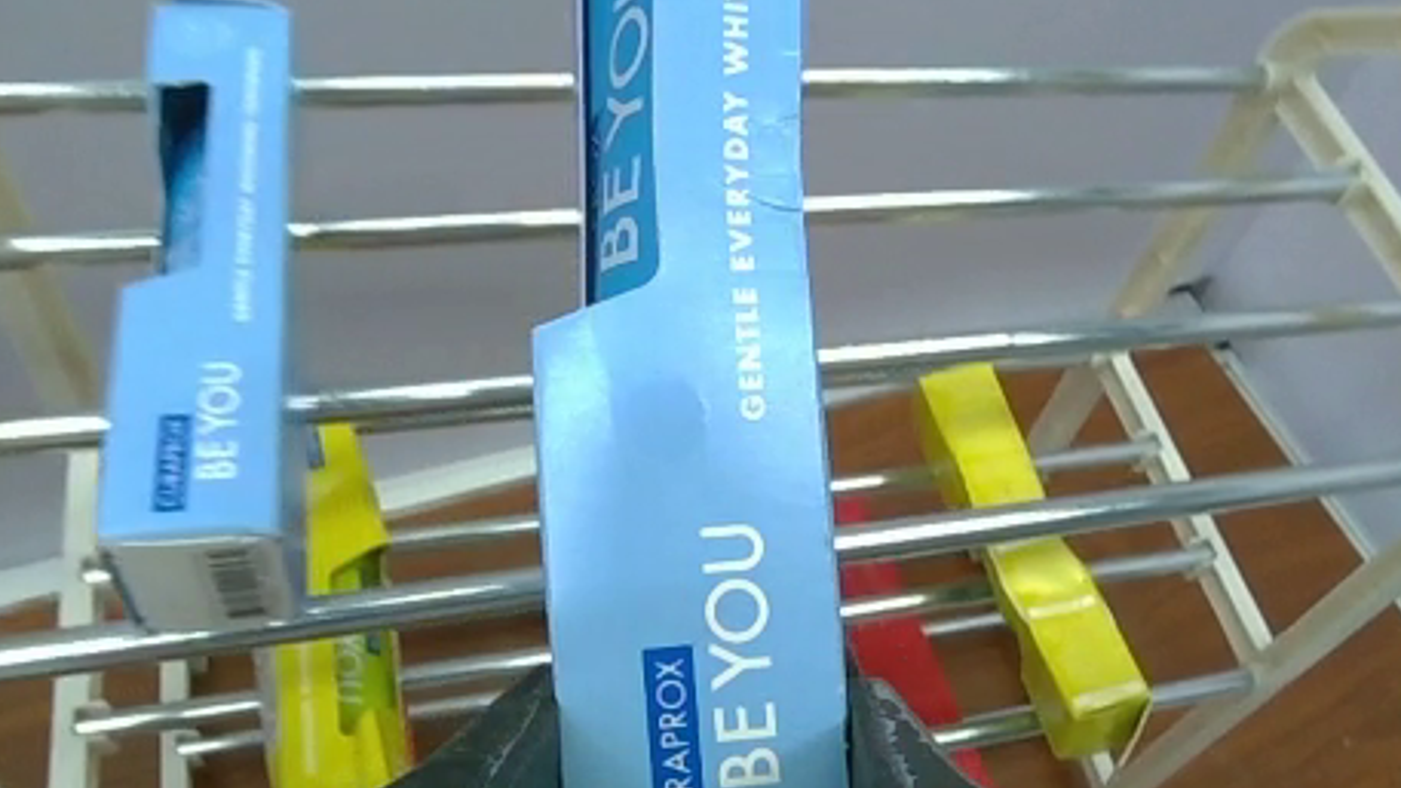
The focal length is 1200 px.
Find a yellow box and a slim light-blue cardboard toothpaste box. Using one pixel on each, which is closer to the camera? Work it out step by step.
Yellow box: pixel (1077, 666), depth ~ 42.4 cm
Slim light-blue cardboard toothpaste box: pixel (682, 452), depth ~ 13.3 cm
Comparison: 13.3 < 42.4
Answer: slim light-blue cardboard toothpaste box
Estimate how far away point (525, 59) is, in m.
0.509
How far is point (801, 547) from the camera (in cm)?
13.2
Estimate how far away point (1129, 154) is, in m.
0.753
